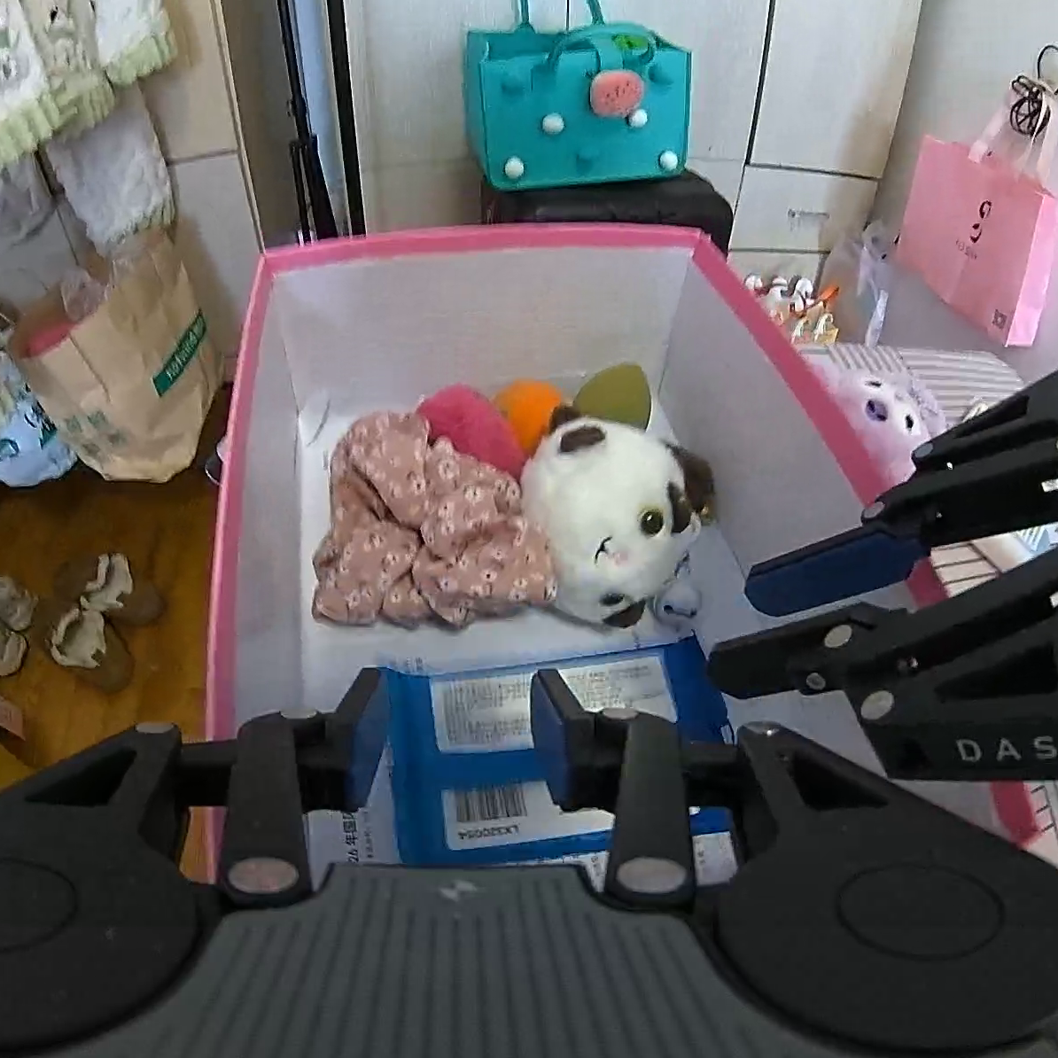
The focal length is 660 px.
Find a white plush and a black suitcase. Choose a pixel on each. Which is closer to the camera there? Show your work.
White plush: at (618, 501), depth ≈ 23.1 cm
Black suitcase: at (688, 202), depth ≈ 81.9 cm
Comparison: 23.1 < 81.9
Closer: white plush
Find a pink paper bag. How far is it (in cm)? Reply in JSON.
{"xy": [978, 266], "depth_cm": 72.9}
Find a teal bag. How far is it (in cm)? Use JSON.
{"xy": [594, 102], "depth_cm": 69.3}
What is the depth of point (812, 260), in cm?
115.0
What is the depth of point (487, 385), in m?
0.329
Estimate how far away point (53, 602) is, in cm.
100.8
